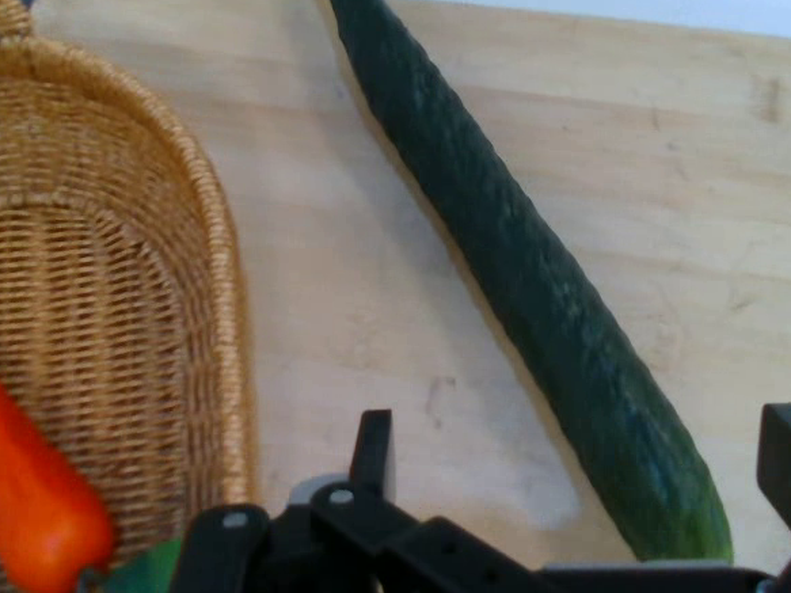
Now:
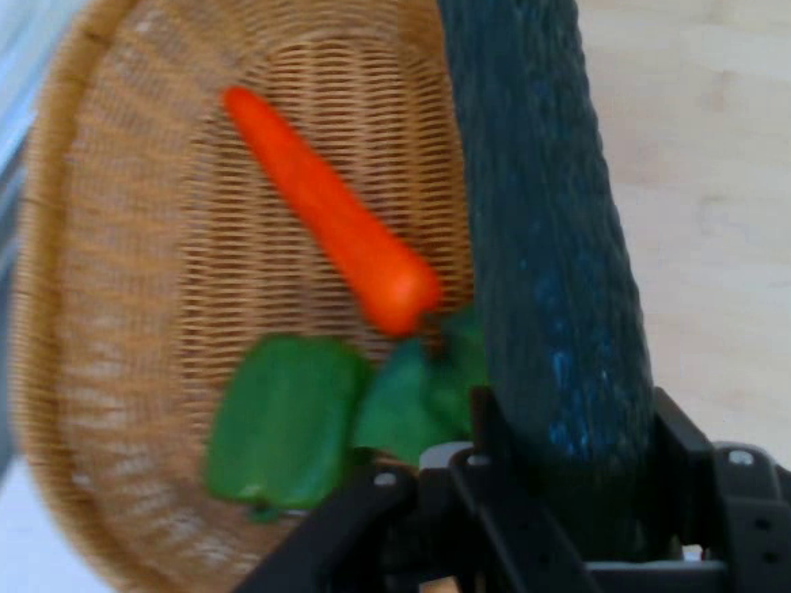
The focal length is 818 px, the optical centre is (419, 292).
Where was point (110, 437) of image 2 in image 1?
out of view
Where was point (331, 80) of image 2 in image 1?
[7, 259]
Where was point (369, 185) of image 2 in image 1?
[46, 389]
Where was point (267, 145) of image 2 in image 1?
out of view
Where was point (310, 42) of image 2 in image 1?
out of view
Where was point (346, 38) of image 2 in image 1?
[26, 207]
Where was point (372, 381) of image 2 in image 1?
out of view
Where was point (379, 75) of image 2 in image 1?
[65, 250]
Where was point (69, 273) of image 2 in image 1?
out of view
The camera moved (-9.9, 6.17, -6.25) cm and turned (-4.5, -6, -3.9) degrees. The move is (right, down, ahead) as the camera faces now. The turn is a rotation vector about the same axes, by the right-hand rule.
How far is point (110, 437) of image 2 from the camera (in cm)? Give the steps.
Same point in image 1: out of view, so can't triangulate
Estimated depth ≈ 40.6 cm
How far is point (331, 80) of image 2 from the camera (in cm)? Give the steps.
Same point in image 1: (7, 259)
Lens distortion: small
With the camera's turn undone = (7, 259) rotated by (4.5, 6, 3.9) degrees = (112, 173)
Shift in x = 112 − 331 = -219 px
Pixels from centre = 112 − 419 = -307 px
Depth = (focal length × move right − pixels from centre × move ahead) ÷ shift = (818 × (-9.9) − (-307) × (-6.25)) ÷ (-219) = (-8098.2 − 1918.75) ÷ (-219) = -10016.95 ÷ (-219) = 45.7 cm
